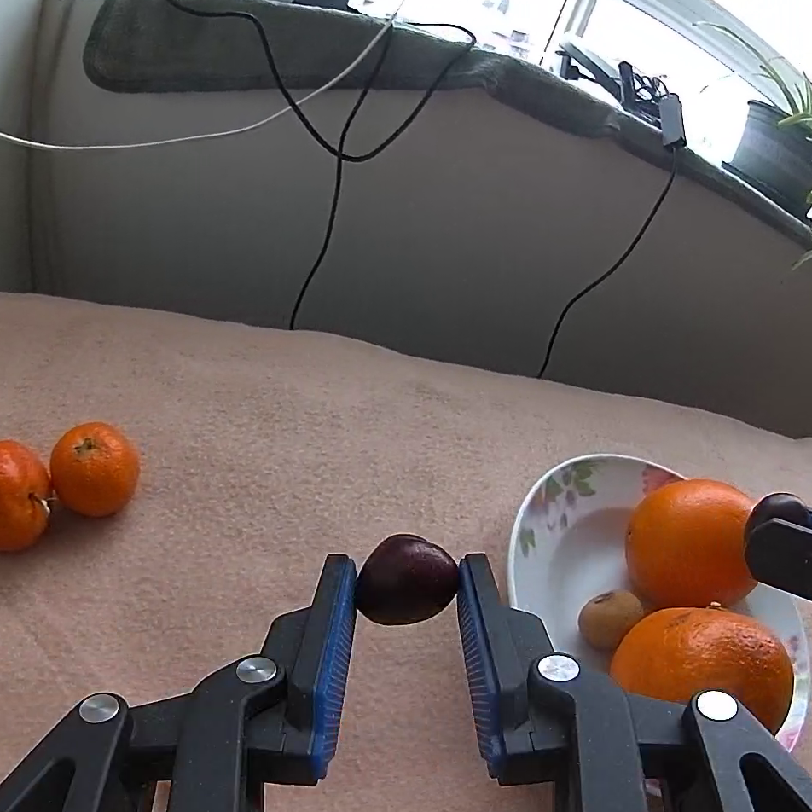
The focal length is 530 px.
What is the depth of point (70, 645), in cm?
14.2
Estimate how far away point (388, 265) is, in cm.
41.8
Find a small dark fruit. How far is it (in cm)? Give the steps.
Location: (409, 577)
Edges: (364, 563), (447, 604)
Span in the image = sqrt((447 - 364)^2 + (604 - 563)^2) = 93 px
True span ≈ 2.1 cm
Distance = focal length * true span / span in the image = 530 * 2.1 / 93 = 12.0 cm
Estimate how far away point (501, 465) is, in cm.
27.4
